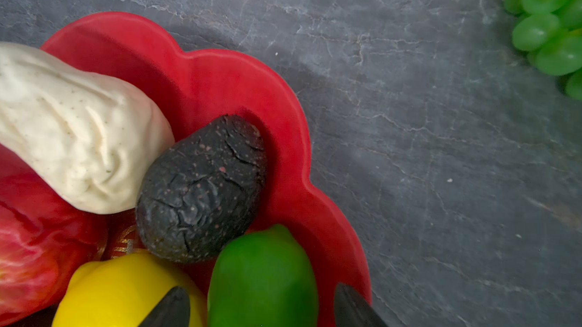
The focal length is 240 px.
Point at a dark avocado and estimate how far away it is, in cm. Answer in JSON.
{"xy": [203, 185], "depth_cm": 10.3}
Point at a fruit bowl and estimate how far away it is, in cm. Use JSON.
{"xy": [203, 84], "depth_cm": 12.8}
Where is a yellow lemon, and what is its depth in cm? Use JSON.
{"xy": [117, 290], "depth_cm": 10.1}
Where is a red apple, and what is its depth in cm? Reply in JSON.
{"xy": [13, 240], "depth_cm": 9.9}
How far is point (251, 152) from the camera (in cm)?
10.9
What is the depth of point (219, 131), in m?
0.110
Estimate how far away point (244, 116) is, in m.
0.129
